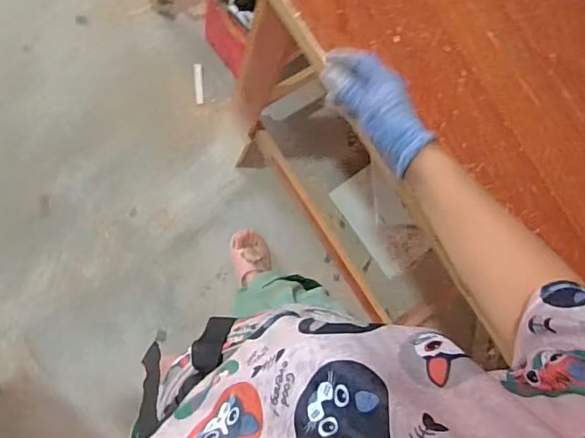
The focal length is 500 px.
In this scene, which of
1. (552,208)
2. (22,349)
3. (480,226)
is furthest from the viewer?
(22,349)

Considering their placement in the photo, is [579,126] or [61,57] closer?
[579,126]

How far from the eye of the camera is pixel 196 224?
1267 millimetres

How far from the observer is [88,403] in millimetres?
1194

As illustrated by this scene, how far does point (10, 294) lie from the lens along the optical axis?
1190mm

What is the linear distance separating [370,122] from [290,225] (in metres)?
0.86

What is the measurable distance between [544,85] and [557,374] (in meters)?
0.48

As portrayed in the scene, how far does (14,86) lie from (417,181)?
1.14m

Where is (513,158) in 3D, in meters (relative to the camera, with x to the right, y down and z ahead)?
(0.274, -0.075, 0.621)

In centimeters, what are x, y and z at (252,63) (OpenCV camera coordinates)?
(-6.6, -25.7, 83.2)

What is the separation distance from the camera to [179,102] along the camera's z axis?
1317 millimetres

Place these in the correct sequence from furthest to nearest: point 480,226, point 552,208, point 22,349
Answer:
point 22,349 → point 552,208 → point 480,226

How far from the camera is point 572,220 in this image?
0.62 m

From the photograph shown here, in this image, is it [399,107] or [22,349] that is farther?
[22,349]

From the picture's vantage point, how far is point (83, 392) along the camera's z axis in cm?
119.5

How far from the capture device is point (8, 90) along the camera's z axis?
1231 millimetres

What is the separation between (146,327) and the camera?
4.049 feet

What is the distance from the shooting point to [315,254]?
4.356ft

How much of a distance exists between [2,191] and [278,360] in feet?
3.65

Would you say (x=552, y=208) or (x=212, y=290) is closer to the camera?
(x=552, y=208)

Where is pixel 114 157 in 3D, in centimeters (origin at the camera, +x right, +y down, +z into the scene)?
(-45.6, -15.6, 128.3)

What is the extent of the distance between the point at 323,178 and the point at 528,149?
0.73 metres

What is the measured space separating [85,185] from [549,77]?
104.6 cm
